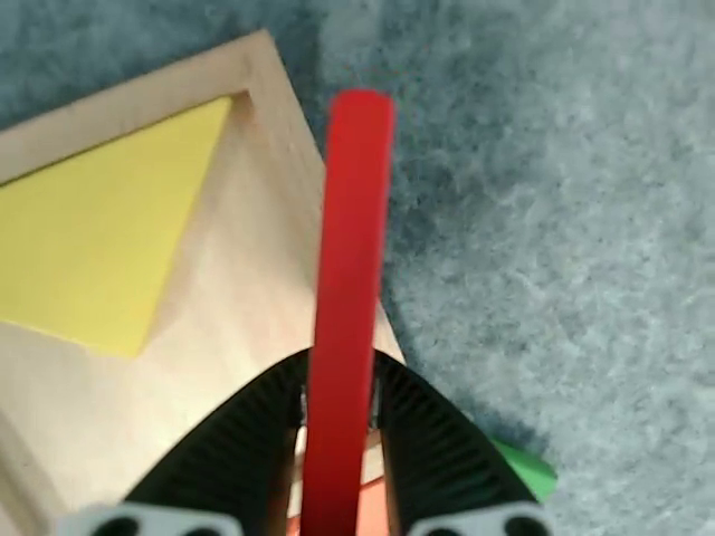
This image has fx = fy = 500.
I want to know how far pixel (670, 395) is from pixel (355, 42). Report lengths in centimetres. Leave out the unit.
14.8
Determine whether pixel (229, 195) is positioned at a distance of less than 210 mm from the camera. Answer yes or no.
Yes.
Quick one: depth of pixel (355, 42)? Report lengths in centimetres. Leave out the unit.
12.7
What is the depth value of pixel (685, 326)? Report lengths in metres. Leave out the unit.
0.162
